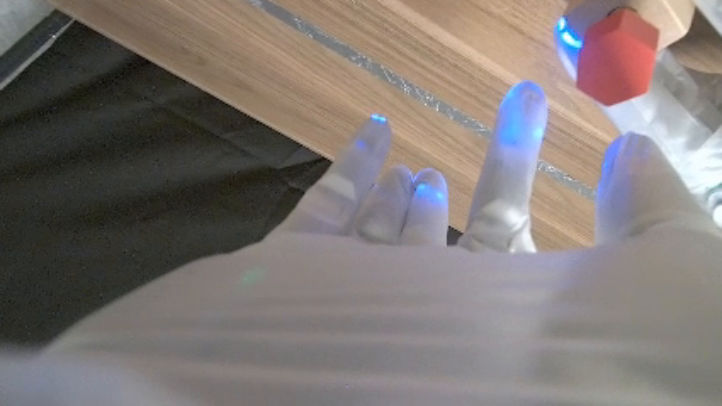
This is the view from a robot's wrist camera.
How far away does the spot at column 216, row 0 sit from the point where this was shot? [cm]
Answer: 41.2 centimetres
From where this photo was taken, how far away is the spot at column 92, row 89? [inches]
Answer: 24.5 inches
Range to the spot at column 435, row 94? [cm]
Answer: 35.7 centimetres
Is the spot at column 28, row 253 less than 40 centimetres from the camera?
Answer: No
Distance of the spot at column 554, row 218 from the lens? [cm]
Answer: 43.0 centimetres
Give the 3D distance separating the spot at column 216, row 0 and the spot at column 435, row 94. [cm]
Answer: 22.9 centimetres
